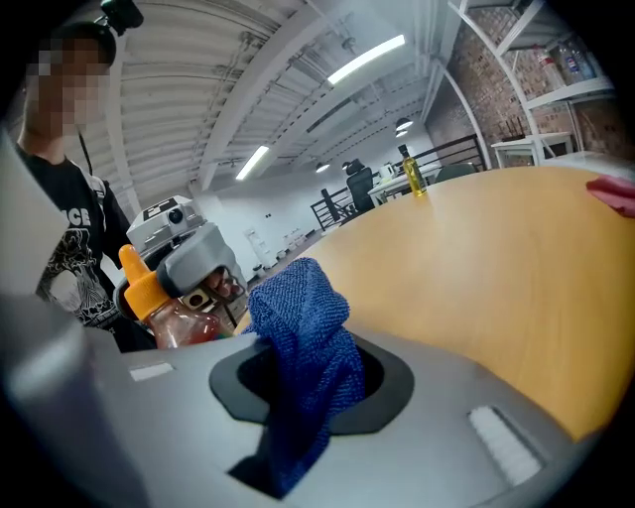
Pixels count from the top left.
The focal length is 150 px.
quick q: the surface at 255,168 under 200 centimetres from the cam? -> no
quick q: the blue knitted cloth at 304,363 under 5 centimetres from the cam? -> no
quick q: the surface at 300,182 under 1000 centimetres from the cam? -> yes
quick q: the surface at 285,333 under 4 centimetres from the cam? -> no
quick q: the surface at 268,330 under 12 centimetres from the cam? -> yes
